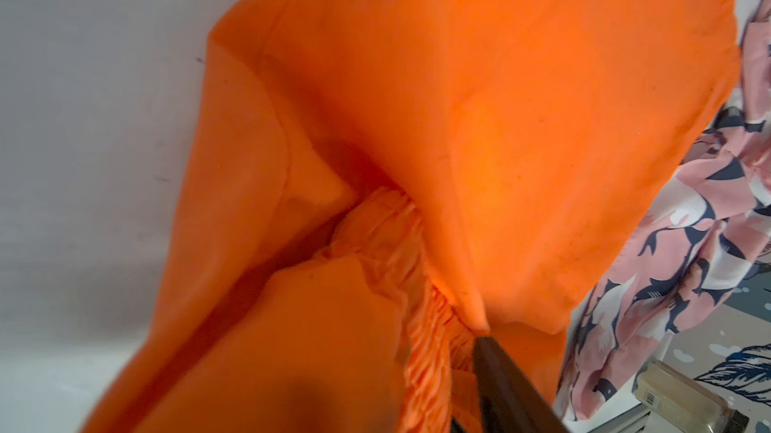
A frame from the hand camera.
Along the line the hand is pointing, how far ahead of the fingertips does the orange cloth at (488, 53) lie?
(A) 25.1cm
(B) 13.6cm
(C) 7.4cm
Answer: C
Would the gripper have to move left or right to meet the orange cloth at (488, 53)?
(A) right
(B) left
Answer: A
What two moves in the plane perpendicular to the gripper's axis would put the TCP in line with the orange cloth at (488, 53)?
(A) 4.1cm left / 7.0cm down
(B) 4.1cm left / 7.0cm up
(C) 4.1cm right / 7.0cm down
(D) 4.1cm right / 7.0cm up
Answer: D
